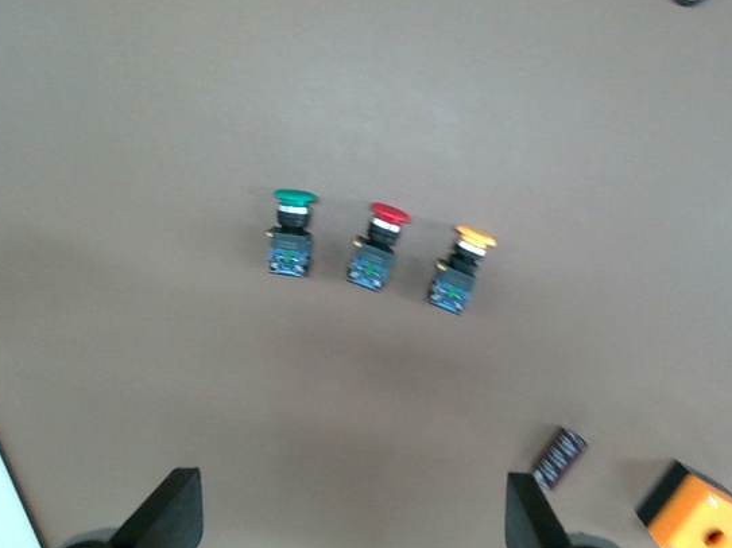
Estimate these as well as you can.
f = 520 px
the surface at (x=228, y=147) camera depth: 50.4 cm
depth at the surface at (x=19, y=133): 51.2 cm
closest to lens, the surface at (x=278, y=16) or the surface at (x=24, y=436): the surface at (x=278, y=16)
